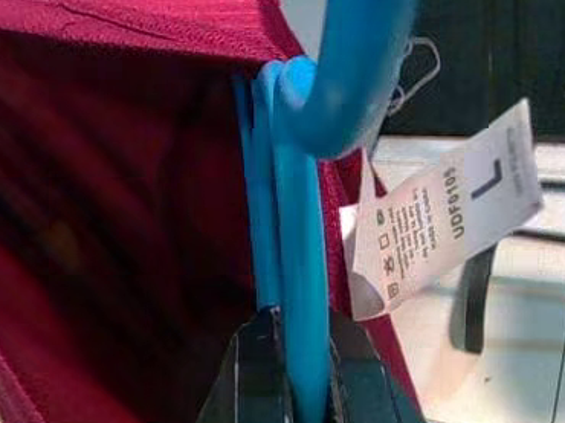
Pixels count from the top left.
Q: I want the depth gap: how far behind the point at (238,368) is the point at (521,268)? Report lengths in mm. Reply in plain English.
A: Along the depth axis, the point at (521,268) lies beyond the point at (238,368) by 951 mm.
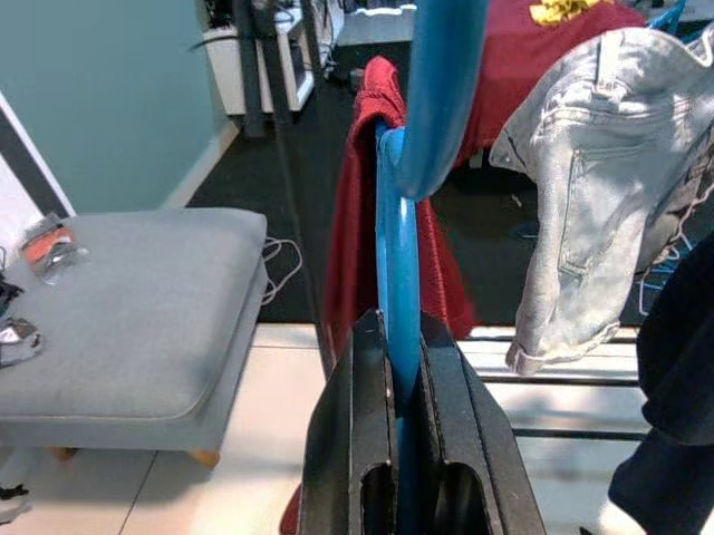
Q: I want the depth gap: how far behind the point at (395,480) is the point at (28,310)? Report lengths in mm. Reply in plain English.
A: Along the depth axis, the point at (28,310) lies beyond the point at (395,480) by 745 mm.
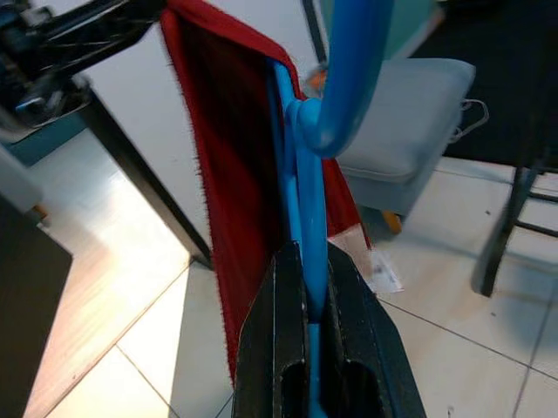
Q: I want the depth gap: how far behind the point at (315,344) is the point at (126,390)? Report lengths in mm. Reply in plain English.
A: Along the depth axis, the point at (126,390) lies beyond the point at (315,344) by 974 mm.
